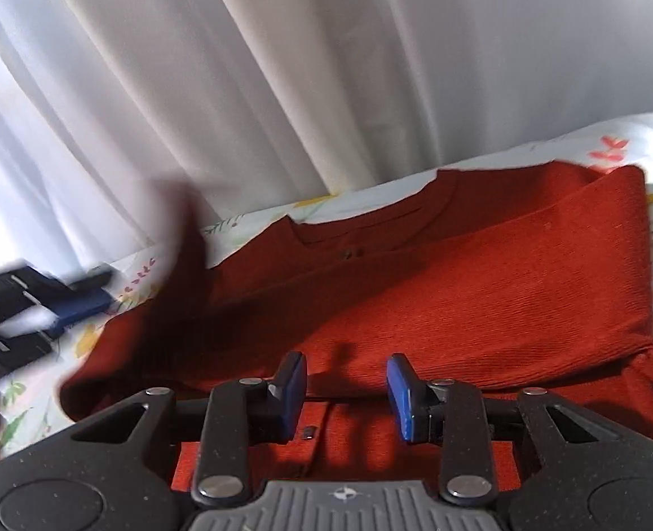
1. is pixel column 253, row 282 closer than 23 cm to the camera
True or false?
False.
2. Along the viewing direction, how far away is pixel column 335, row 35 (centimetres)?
38.8 cm.
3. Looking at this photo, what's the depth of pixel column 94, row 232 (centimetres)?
71.3 cm.
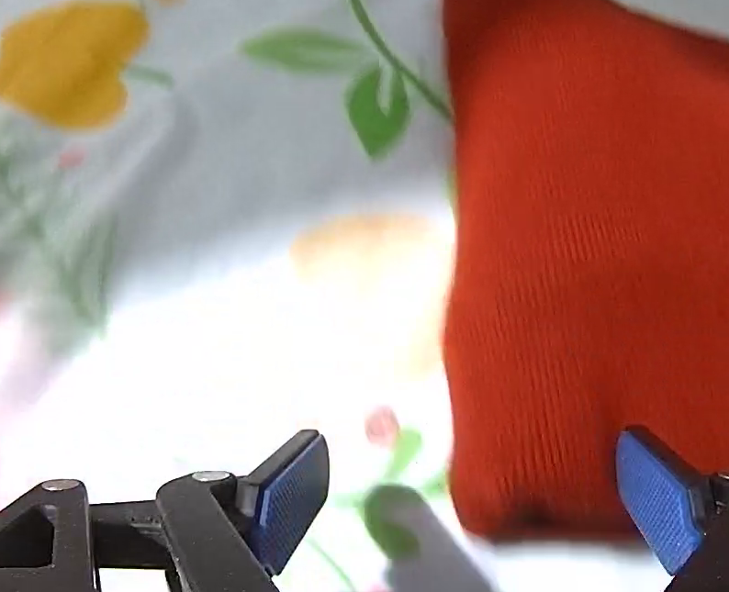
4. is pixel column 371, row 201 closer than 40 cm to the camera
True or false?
True.
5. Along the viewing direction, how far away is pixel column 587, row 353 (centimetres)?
16.3 cm.
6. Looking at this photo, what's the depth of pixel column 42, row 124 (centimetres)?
23.5 cm.
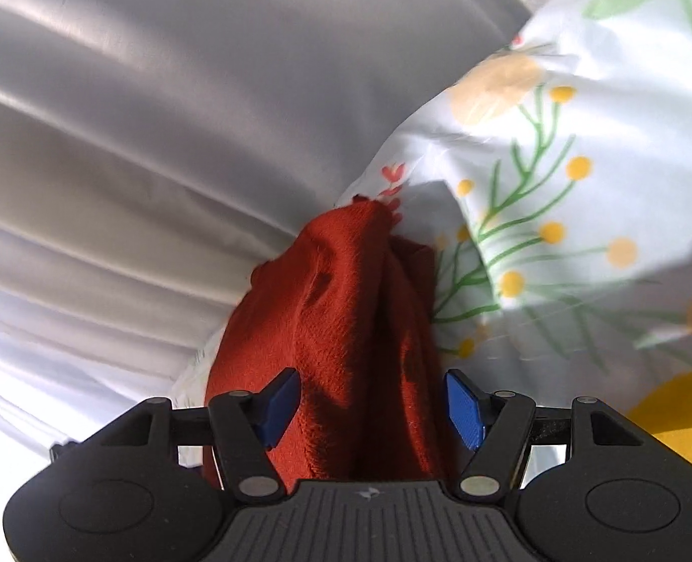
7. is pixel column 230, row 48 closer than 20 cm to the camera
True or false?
False.
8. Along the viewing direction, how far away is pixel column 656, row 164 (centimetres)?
11.2 cm.
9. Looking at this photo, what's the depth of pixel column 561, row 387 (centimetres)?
12.4 cm.
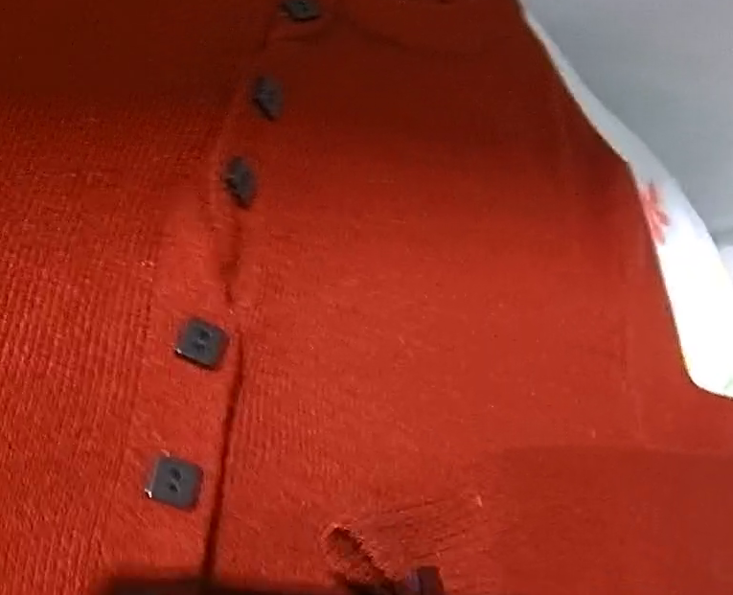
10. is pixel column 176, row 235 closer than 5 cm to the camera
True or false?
False.
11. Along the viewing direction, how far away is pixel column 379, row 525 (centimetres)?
15.1 cm.
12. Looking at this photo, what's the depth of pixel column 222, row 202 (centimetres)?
14.7 cm.
